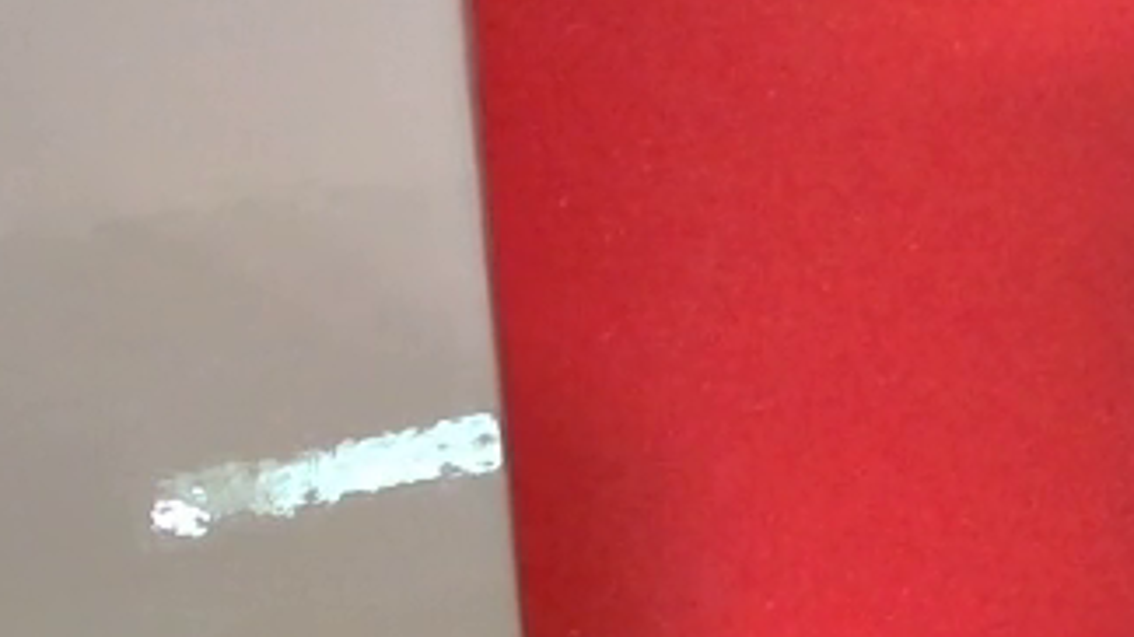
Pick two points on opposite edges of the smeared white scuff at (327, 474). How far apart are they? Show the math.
Real size ≈ 2.3 cm
Endpoints: (152, 513), (498, 437)
Apparent size = √((498 − 152)² + (513 − 437)²) = 354 px
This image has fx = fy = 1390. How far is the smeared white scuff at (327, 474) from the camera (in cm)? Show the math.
Depth = focal length × real size / apparent size = 1390 × 2.3 / 354 = 9.0 cm
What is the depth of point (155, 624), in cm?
8.3
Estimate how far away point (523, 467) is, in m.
0.093
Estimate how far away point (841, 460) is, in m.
0.102
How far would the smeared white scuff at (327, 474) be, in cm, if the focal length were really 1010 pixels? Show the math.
Depth = focal length × real size / apparent size = 1010 × 2.3 / 354 = 6.6 cm
